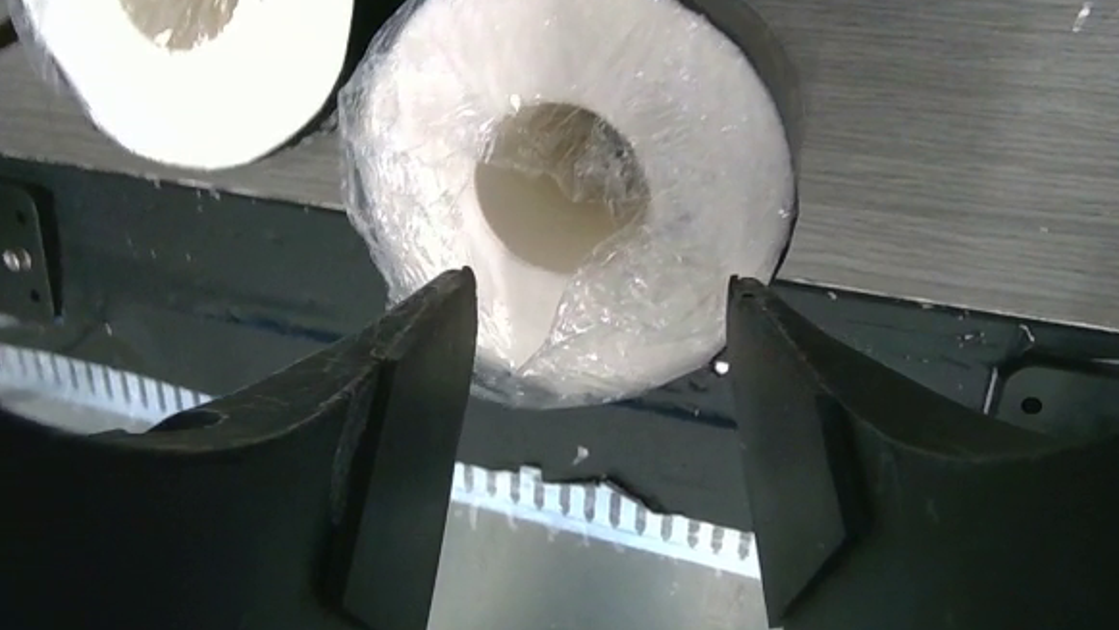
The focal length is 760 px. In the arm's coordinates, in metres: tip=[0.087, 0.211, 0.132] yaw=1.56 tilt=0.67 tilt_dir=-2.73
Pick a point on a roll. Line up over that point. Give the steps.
Roll: at (567, 131)
Going straight down, the gripper lands at: (621, 273)
Offset right in the picture ≈ -0.013 m
Offset up in the picture ≈ 0.030 m
Picture right, in the arm's axes = (cos(yaw), sin(yaw)) = (cos(1.56), sin(1.56)) = (0.011, 1.000)
Picture up, in the arm's axes = (-sin(yaw), cos(yaw)) = (-1.000, 0.011)
Move = offset right × picture right + offset up × picture up = -0.013 × (0.011, 1.000) + 0.030 × (-1.000, 0.011) = (-0.030, -0.013) m
Goal = tip + move = (0.087, 0.211) + (-0.030, -0.013) = (0.057, 0.198) m
Length of the move = √((-0.030)² + (-0.013)²) = 0.033 m
Lined up to begin with (within 0.02 m)? 0.033 ≥ 0.02, so no
